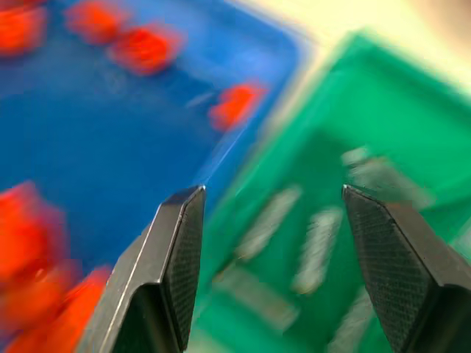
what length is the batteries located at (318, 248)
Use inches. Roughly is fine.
~2 inches

